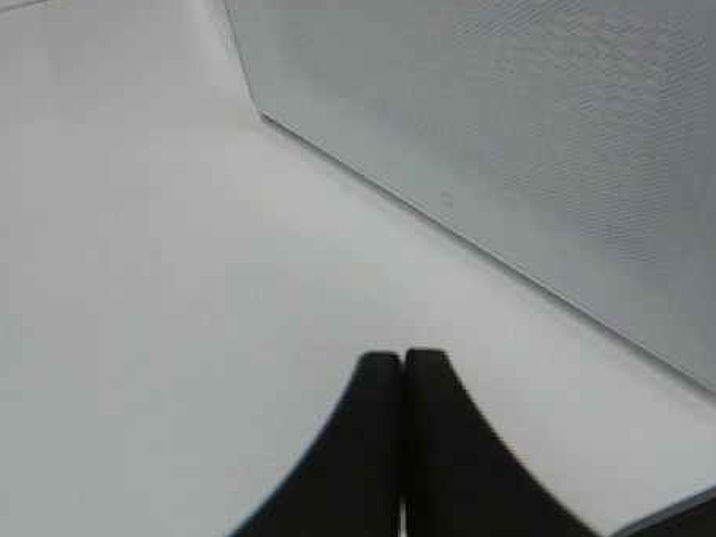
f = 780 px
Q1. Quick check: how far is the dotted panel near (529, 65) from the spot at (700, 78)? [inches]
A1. 2.9 inches

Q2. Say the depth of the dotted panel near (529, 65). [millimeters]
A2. 311 millimeters

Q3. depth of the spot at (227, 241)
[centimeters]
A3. 47.9 centimeters

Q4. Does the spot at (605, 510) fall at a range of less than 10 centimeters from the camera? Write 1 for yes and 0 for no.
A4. 0

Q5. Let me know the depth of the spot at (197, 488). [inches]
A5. 15.2 inches

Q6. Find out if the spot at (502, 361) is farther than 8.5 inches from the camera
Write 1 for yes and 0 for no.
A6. 1

